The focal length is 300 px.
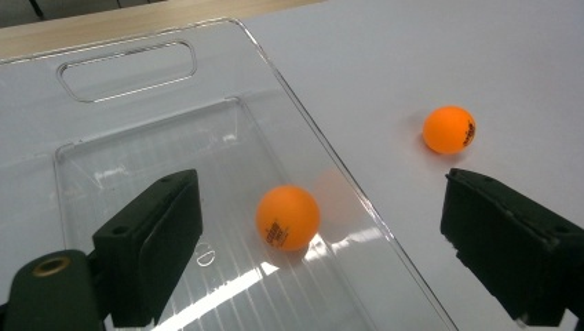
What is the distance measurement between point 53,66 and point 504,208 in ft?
0.765

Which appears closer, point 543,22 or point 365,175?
point 365,175

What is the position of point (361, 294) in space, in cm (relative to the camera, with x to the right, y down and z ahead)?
(4.5, 8.4, 19.4)

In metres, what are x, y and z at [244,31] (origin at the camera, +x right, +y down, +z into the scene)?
(-0.033, -0.094, 0.207)

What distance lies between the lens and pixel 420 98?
0.979 feet

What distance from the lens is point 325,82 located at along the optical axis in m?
0.297

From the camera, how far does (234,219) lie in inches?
8.40

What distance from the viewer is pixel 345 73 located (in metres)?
0.306

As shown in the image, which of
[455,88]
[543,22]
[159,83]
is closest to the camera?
[159,83]

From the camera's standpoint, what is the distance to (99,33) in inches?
13.29

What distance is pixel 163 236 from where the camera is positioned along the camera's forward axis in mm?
72

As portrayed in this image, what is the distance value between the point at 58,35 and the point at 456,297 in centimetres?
45.8

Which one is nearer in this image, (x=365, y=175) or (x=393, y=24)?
(x=365, y=175)

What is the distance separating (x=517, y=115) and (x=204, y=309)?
13.16 inches

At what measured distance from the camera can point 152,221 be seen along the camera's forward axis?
0.068 metres

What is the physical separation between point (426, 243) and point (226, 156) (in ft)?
0.542

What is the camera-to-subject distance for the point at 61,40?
1.071 feet
